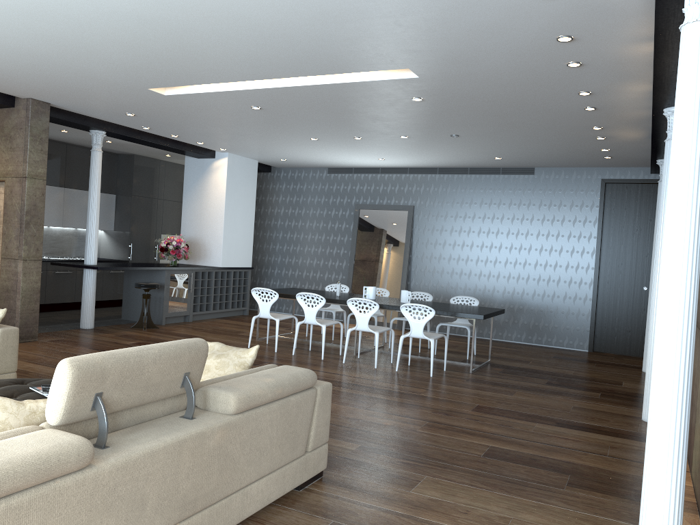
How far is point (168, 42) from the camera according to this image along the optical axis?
4.93 metres

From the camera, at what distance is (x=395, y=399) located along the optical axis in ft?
19.1

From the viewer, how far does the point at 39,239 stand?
299 inches

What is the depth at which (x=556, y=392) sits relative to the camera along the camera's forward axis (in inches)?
260

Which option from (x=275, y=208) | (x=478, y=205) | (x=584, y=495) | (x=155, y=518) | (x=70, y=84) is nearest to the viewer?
(x=155, y=518)

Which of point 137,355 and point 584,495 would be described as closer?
point 137,355

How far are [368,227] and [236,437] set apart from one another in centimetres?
885

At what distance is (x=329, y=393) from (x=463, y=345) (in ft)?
20.5

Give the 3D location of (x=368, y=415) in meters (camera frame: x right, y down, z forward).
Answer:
(0.16, 1.31, 5.21)

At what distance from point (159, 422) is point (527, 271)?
854 cm

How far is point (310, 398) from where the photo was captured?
11.5 ft

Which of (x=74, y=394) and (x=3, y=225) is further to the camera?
(x=3, y=225)

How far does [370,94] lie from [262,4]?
90.2 inches

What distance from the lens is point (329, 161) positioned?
11.2 metres

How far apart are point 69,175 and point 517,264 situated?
26.8ft

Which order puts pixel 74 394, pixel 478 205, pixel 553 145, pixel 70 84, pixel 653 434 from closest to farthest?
pixel 74 394
pixel 653 434
pixel 70 84
pixel 553 145
pixel 478 205

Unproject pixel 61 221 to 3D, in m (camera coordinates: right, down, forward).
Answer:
(-5.22, -0.75, 10.95)

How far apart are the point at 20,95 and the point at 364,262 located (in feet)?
20.7

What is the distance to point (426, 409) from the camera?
217 inches

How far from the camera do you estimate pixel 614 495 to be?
12.3 feet

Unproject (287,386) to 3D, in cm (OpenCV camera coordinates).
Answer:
(-34, 67, 327)

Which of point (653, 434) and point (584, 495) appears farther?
point (584, 495)

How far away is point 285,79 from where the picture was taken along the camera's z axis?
6076 mm
